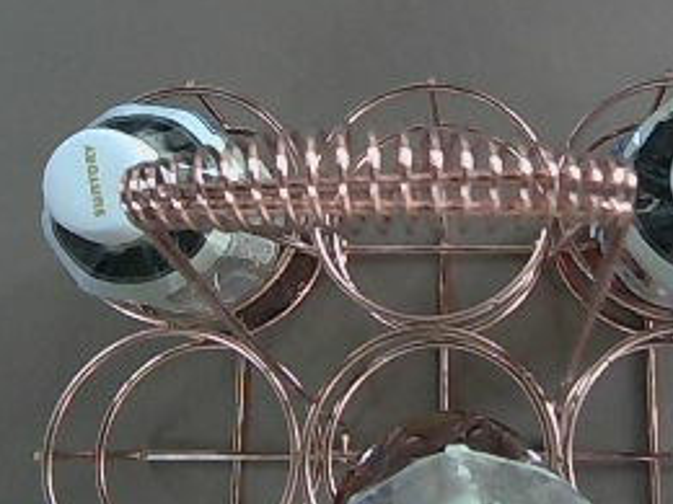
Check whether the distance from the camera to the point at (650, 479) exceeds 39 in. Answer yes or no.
No.

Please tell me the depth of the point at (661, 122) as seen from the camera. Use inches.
It's 13.6 in away.

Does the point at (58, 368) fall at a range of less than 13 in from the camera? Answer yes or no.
No.

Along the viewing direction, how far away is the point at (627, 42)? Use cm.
The point at (627, 42) sits about 53.7 cm away.

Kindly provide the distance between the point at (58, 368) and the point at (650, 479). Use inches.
Approximately 10.2 in.

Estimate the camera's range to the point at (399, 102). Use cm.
Looks like 54.5 cm.

